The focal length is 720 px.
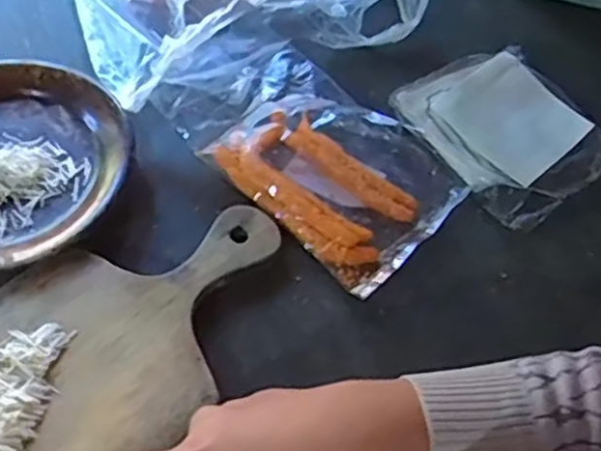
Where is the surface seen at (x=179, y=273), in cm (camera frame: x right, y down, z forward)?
(-8.2, 3.3, 49.1)

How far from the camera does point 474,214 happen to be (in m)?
0.541

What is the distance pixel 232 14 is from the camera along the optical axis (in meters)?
0.549

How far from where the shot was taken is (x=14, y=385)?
440 millimetres

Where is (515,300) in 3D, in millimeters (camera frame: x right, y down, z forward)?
(152, 53, 507)

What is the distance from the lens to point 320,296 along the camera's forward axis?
50.0cm

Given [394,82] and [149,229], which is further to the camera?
[394,82]

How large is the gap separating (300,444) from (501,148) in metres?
0.323

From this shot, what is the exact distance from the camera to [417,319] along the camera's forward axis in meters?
0.497

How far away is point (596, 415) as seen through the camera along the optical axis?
1.249ft

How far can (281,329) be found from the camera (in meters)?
0.490

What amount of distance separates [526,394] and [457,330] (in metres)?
0.116

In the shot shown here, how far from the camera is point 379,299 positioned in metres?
0.496

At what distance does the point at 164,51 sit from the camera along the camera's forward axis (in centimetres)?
53.2

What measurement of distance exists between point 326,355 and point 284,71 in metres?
0.249

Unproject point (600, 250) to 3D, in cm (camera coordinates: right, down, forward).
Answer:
(22.6, 1.9, 53.7)

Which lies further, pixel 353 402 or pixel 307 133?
pixel 307 133

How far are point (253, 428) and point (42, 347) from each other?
16.8cm

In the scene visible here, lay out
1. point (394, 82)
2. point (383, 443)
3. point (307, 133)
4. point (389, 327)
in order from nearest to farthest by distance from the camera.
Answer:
1. point (383, 443)
2. point (389, 327)
3. point (307, 133)
4. point (394, 82)

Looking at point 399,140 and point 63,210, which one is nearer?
point 63,210

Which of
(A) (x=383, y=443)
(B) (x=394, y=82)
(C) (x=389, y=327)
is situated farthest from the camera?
(B) (x=394, y=82)

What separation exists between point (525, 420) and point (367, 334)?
0.460ft

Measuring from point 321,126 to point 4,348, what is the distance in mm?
287
